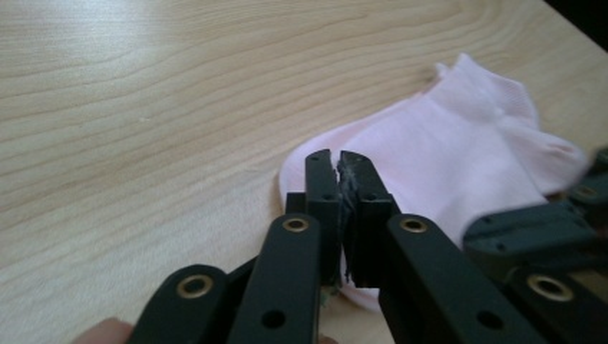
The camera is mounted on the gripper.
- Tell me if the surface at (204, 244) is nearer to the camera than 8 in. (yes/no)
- Yes
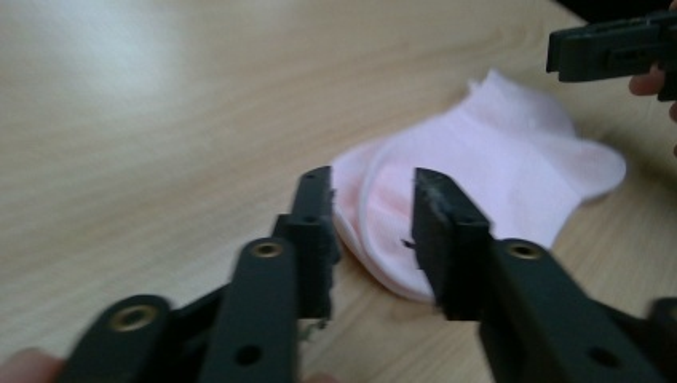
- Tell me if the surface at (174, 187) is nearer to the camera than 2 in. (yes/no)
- No
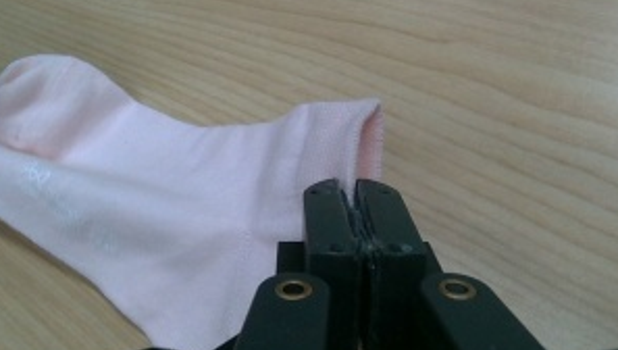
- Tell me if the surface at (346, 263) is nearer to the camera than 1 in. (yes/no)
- No
